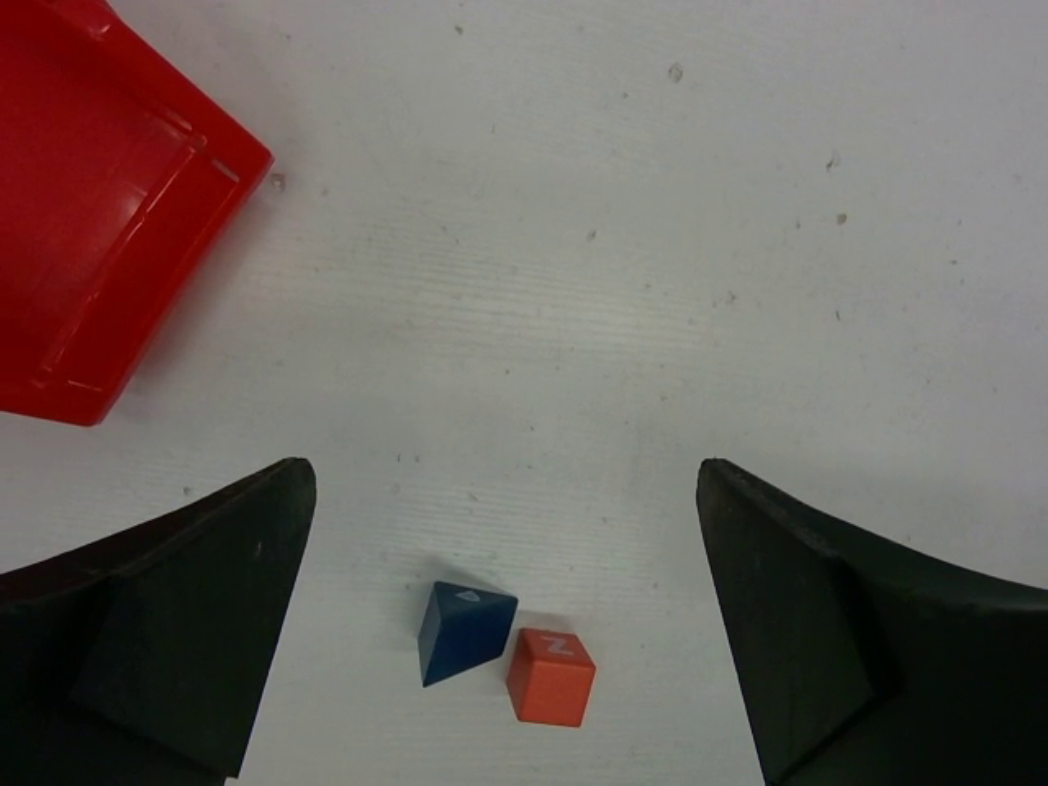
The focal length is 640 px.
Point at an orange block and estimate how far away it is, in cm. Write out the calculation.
Position in the image: (551, 675)
Endpoints: (545, 722), (556, 633)
Apparent size = sqrt((556 - 545)^2 + (722 - 633)^2) = 90 px
True size ≈ 3.8 cm
Distance from the camera = focal length * true size / apparent size = 640 * 3.8 / 90 = 27.0 cm
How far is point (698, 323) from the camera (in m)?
0.30
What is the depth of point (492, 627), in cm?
28.3
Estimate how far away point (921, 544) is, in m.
0.35
